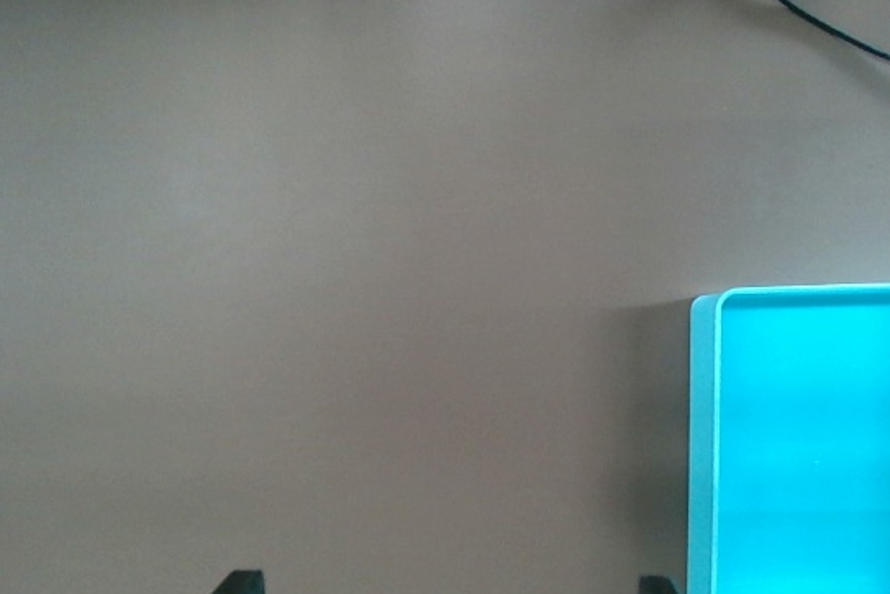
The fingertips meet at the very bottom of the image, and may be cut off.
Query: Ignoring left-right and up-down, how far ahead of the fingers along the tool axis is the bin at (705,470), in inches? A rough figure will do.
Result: The bin at (705,470): 13 in.
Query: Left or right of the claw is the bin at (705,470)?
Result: The bin at (705,470)? right.
